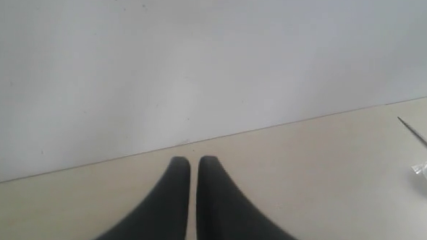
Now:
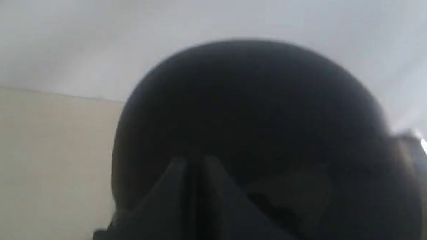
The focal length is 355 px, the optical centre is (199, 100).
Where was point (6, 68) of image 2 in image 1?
[64, 152]
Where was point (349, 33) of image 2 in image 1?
out of view
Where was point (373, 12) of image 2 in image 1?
out of view
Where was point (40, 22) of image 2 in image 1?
[88, 98]
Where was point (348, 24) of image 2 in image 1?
out of view
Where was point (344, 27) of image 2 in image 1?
out of view
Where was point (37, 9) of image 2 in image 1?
[81, 85]
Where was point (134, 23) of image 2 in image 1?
[201, 61]
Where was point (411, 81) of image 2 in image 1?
out of view
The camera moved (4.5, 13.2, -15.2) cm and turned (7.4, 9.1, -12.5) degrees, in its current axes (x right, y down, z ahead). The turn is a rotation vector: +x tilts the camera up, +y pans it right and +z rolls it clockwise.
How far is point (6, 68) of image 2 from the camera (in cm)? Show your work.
In image 1: (64, 152)
Lens distortion: small
With the camera's turn undone = (64, 152) rotated by (-7.4, -9.1, 12.5) degrees = (-24, 165)
Shift in y = 165 - 68 = 97 px
Pixels from centre = 165 - 100 = 65 px
Depth = (focal length * move down - pixels from centre * move ahead) / shift = (355 * 13.2 - 65 * (-15.2)) / 97 = (4686 - (-988)) / 97 = 5674 / 97 = 58.5 cm
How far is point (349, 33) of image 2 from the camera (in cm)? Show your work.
In image 1: out of view, so can't triangulate
Estimated depth ~ 80.5 cm
